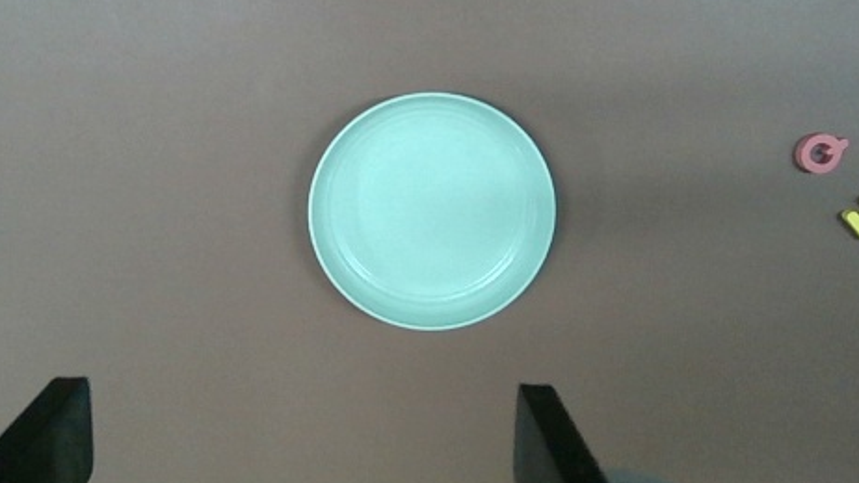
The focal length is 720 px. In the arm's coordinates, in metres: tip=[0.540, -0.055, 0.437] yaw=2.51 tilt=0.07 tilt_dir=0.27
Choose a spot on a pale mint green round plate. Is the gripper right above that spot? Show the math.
Pale mint green round plate: pixel (430, 195)
Spot straight below the gripper: (361, 148)
Error right in the image ≈ 0.057 m
Error up in the image ≈ -0.041 m
Image right, in the arm's axes = (cos(yaw), sin(yaw)) = (cos(2.51), sin(2.51)) = (-0.807, 0.590)
Image up, in the arm's axes = (-sin(yaw), cos(yaw)) = (-0.590, -0.807)
Move = error right · image right + error up · image up = 0.057 · (-0.807, 0.590) + (-0.041) · (-0.590, -0.807) = (-0.022, 0.067) m
Target = tip + move = (0.540, -0.055) + (-0.022, 0.067) = (0.518, 0.012) m
Length of the move = √((-0.022)² + 0.067²) = 0.071 m
Lined up (within 0.02 m)? 0.071 ≥ 0.02, so no
